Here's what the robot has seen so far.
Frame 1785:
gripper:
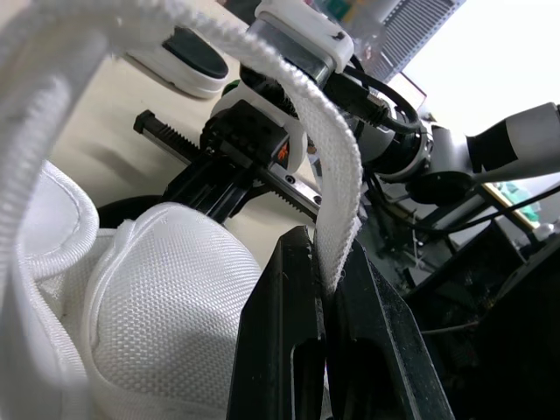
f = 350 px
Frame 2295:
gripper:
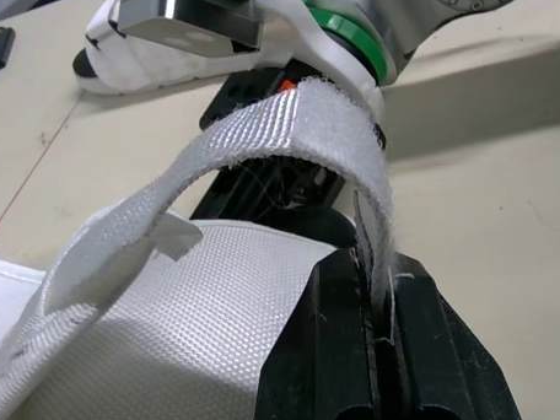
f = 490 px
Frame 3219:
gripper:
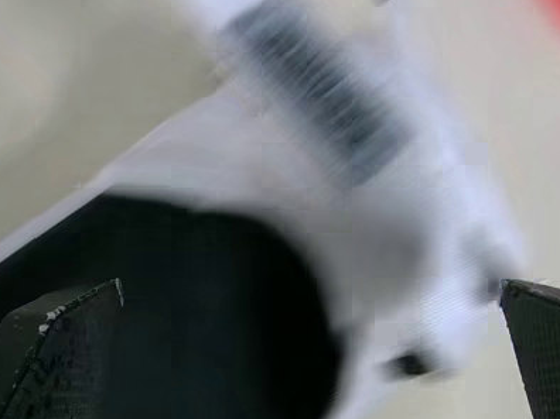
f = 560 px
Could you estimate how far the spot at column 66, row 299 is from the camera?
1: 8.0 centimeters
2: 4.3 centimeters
1
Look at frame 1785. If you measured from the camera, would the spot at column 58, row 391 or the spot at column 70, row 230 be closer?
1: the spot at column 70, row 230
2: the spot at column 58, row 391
2
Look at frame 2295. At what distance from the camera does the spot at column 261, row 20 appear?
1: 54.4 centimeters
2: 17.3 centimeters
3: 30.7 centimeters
2
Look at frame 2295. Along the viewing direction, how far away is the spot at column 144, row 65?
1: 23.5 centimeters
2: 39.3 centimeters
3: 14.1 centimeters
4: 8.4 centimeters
2
